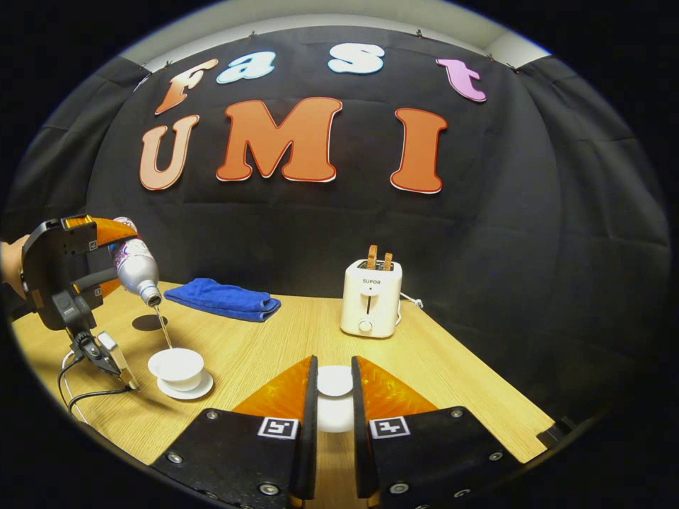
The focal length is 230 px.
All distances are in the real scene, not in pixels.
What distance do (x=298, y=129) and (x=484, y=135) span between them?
1.917 ft

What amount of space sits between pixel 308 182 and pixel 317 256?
0.252 metres

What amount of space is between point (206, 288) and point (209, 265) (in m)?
0.094

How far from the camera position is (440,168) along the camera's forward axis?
0.568 meters

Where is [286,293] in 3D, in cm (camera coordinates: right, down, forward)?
(-17.0, 14.4, 71.0)

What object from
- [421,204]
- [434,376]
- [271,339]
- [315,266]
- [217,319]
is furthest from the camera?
[315,266]

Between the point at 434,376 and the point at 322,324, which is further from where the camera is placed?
the point at 322,324

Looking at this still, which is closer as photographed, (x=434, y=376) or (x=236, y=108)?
(x=434, y=376)

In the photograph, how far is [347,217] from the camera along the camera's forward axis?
635mm

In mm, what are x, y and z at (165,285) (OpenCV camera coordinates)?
(-659, 128, 665)

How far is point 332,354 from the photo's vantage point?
398 mm

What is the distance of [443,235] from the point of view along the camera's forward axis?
0.624m

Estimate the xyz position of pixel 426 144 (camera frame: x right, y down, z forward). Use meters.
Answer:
(0.253, -0.361, 0.550)

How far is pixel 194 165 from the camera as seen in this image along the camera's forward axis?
58.6 centimetres

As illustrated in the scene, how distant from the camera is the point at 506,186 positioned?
0.525 metres

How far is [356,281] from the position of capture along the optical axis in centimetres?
45.6

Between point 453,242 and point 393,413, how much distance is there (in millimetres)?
650

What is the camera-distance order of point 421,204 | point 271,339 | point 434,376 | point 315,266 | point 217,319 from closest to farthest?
1. point 434,376
2. point 271,339
3. point 217,319
4. point 421,204
5. point 315,266

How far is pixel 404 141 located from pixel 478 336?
0.715 m

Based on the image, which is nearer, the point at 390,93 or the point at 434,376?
the point at 434,376

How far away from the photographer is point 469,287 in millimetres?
630

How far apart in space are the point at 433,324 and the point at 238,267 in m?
0.618

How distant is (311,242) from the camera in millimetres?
660
